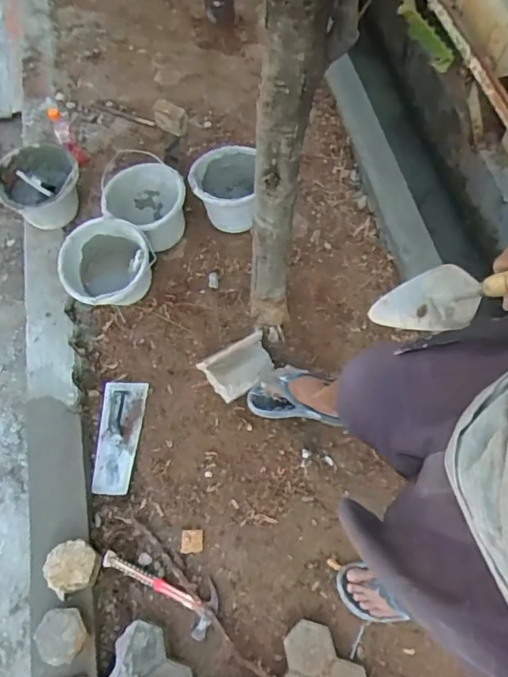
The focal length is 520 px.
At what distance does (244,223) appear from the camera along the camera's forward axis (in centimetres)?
154.4

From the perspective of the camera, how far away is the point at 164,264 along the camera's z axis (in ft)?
5.18

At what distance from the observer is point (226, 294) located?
5.050 ft

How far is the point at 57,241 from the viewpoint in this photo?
162.2 centimetres

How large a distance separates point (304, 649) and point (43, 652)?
1.764 ft

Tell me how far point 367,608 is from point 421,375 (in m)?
0.76

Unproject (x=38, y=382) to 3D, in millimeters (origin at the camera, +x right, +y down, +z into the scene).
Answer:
(-591, 120, 1423)

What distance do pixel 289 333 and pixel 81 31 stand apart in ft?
5.54

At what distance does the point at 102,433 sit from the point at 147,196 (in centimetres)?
73.5

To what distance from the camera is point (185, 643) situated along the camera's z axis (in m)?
1.15

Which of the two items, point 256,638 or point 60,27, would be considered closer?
point 256,638

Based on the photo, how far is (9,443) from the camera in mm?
1636

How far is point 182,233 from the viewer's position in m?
1.56

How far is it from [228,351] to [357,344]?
0.38 metres

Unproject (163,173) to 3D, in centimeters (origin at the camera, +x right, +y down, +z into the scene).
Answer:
(-26.9, -49.0, 154.7)

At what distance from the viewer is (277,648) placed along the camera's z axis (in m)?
1.15

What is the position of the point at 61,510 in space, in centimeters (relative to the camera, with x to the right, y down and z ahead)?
(-43.5, 38.9, 117.2)

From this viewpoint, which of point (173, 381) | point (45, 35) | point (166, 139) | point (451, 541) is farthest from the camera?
point (45, 35)

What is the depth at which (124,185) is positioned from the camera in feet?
5.11

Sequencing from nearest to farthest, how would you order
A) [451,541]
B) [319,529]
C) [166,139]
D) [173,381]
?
[451,541]
[319,529]
[173,381]
[166,139]

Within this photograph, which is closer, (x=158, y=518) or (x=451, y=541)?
(x=451, y=541)

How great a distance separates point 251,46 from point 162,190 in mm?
990

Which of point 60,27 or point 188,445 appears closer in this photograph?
point 188,445
